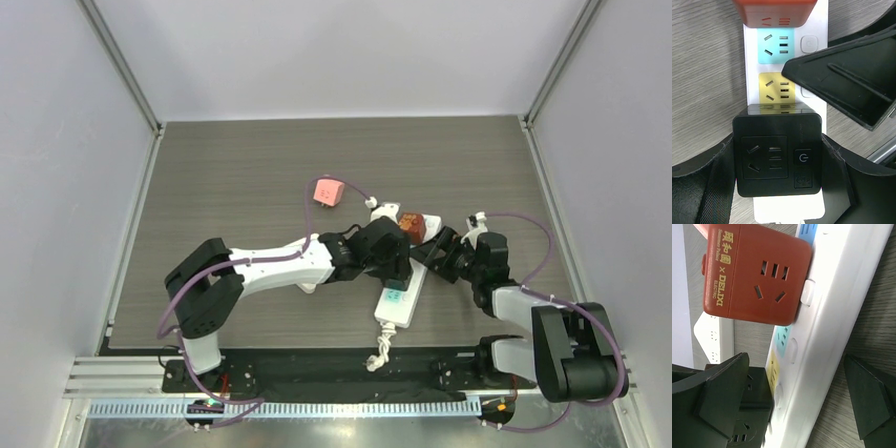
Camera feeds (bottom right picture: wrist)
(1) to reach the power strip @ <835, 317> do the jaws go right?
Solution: yes
